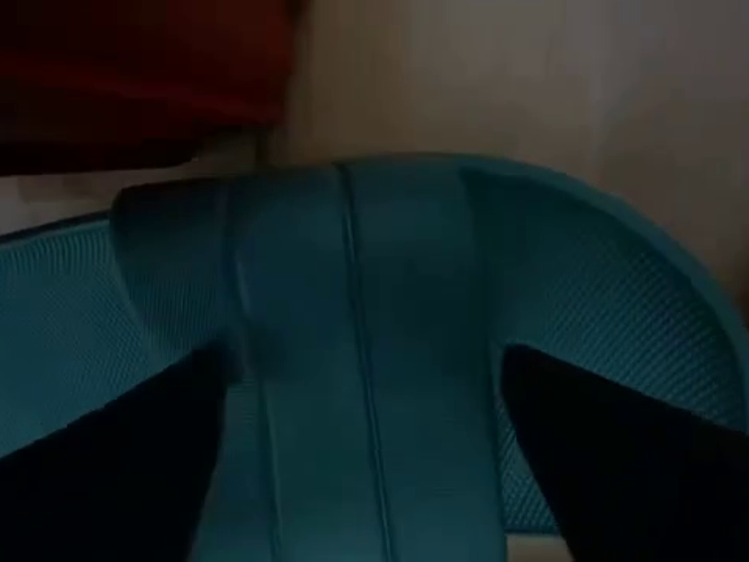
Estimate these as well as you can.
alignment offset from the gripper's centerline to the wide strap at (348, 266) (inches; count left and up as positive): [0.2, 0.8]
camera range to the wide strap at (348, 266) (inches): 4.4
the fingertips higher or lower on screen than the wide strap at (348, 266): lower
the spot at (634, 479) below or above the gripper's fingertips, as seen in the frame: below
